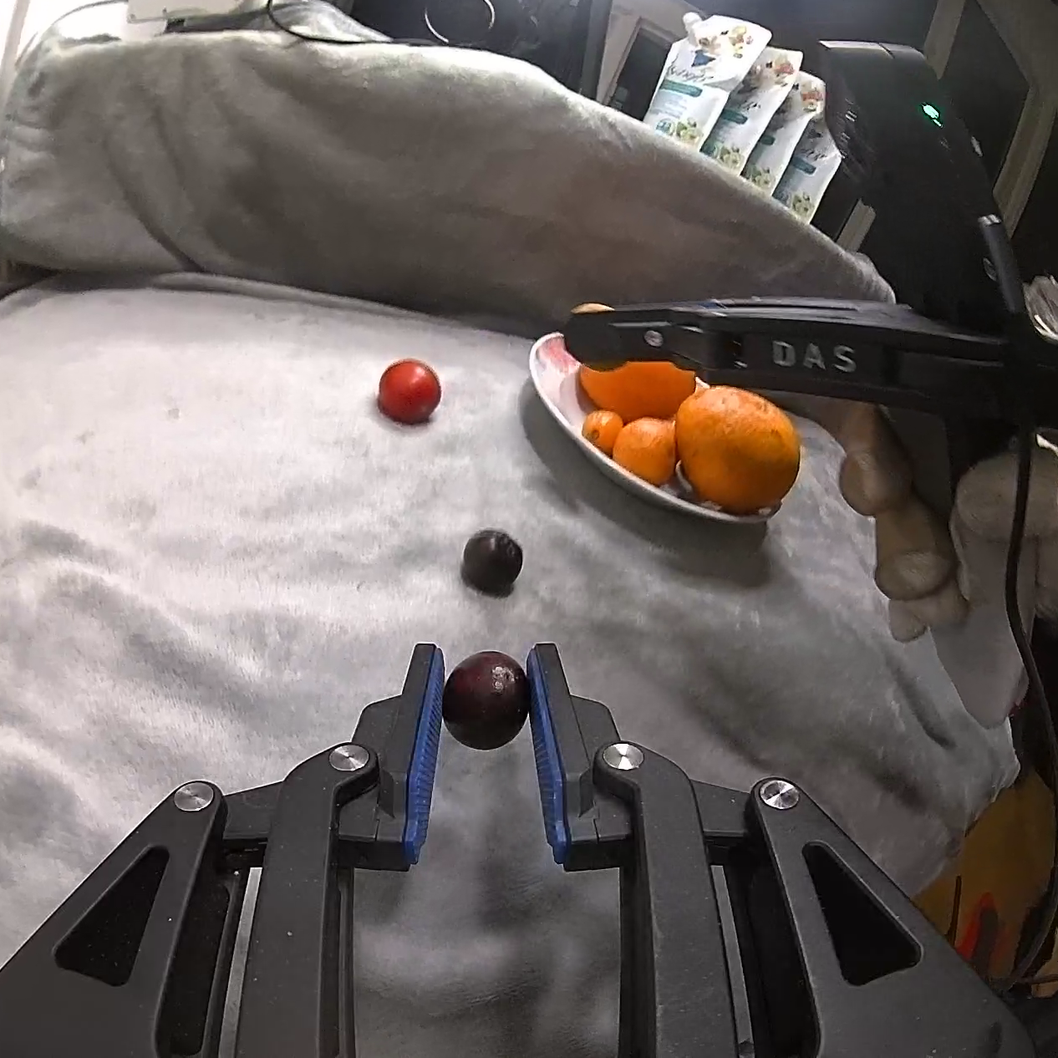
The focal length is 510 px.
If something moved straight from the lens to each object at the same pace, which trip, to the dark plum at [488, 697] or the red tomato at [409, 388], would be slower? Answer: the red tomato
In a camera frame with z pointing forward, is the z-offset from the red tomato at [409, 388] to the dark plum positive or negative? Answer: negative
